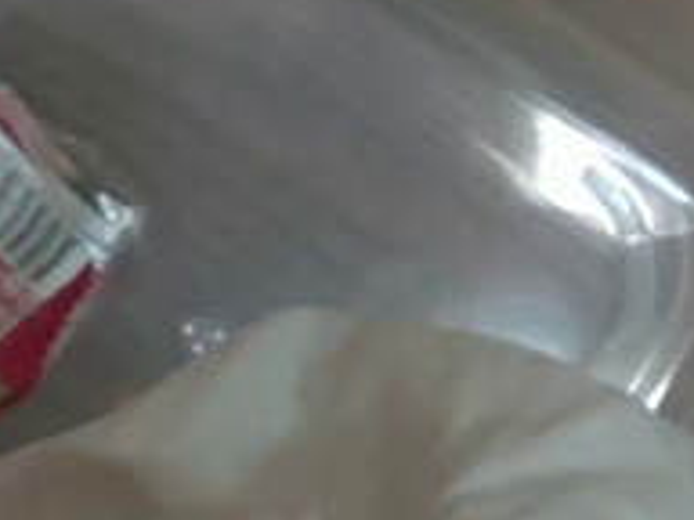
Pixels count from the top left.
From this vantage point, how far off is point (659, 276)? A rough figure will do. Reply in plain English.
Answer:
About 26 centimetres from the camera.
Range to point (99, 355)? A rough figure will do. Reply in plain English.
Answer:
25 centimetres or so.
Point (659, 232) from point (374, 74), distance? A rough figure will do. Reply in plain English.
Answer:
Approximately 7 centimetres.
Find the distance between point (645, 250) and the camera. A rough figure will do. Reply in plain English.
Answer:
26 centimetres, roughly.
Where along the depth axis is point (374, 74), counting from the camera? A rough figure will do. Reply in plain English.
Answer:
Estimated at 26 centimetres.
